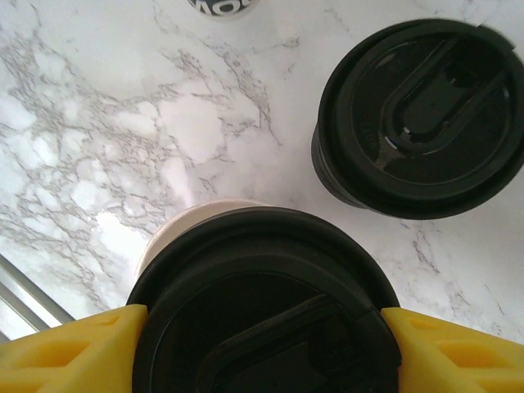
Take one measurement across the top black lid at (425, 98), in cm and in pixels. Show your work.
Physical span ≈ 8.1 cm
Edge pixels: (425, 21), (425, 217)
Span in the image = 217 - 21 = 196 px
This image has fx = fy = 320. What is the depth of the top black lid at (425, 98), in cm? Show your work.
Distance = focal length * physical span / span in the image = 320 * 8.1 / 196 = 13.2 cm
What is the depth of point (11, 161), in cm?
25.8
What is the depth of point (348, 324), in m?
0.080
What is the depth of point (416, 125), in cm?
12.9
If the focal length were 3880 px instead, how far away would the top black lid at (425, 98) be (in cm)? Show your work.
Distance = focal length * physical span / span in the image = 3880 * 8.1 / 196 = 160.3 cm
